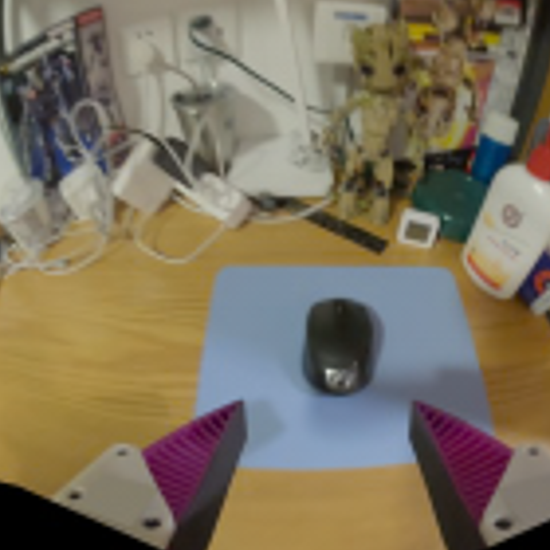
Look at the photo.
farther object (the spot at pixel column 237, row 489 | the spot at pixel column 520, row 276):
The spot at pixel column 520, row 276
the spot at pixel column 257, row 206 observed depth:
43.4 cm
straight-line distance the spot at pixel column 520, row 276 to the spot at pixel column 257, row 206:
32.2 cm
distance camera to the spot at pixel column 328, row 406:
27.6 cm
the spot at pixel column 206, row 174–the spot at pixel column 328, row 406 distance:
31.9 cm
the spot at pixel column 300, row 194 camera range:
43.9 cm
